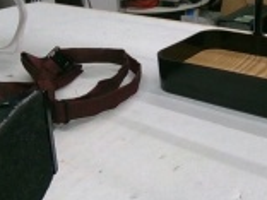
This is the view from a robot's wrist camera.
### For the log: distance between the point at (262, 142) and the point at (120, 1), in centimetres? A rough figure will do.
approx. 283 centimetres

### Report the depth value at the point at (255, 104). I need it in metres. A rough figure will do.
approx. 0.26 metres

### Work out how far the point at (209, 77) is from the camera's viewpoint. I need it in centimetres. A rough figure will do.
approx. 28 centimetres

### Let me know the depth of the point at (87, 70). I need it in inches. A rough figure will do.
approx. 15 inches

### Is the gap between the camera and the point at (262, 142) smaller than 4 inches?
no

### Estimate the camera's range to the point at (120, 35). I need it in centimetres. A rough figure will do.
approx. 49 centimetres

